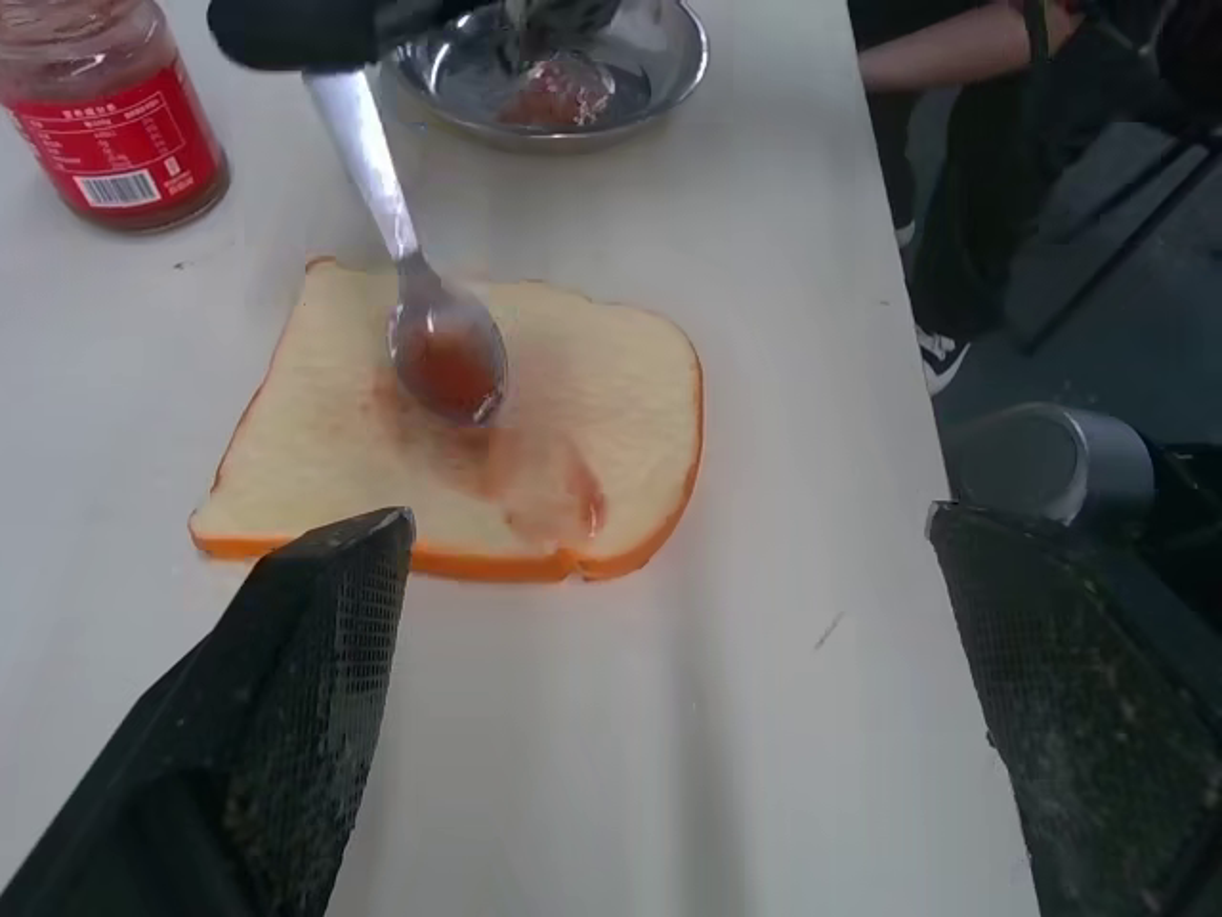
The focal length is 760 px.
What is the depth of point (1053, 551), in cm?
7.4
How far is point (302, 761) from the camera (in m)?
0.066
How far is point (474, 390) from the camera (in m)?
0.205
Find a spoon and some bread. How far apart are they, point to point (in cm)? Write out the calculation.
Spoon: at (443, 339), depth ~ 19.4 cm
Bread: at (596, 449), depth ~ 21.7 cm
Difference across the image ~ 4.8 cm
Depth difference = 21.7 - 19.4 = 2.3 cm
Straight-line distance = sqrt(difference across the image**2 + depth difference**2) = sqrt(4.8**2 + 2.3**2) = 5.3 cm
